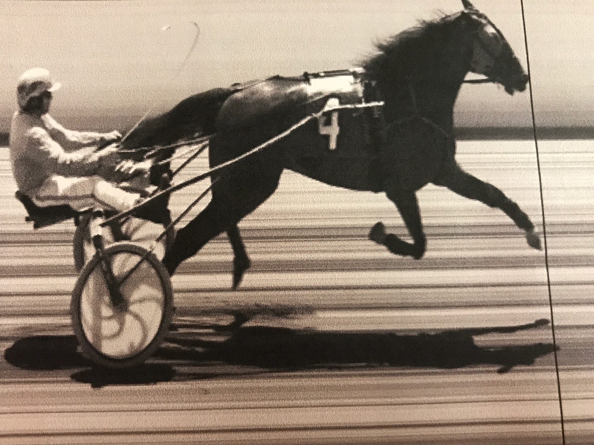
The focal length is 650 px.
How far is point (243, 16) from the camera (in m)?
4.050
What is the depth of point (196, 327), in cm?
380.6
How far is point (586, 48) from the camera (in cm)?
413.6
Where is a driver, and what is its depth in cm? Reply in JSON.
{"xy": [63, 154], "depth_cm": 387.9}
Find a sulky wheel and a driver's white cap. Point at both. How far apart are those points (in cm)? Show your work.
Sulky wheel: at (129, 313), depth ≈ 380.6 cm
Driver's white cap: at (34, 84), depth ≈ 394.2 cm
Offset in the image plane ≈ 149.7 cm
Depth offset = 394.2 − 380.6 = 13.6 cm
Distance = √(offset in the image plane² + depth offset²) = √(149.7² + 13.6²) = 150.3 cm
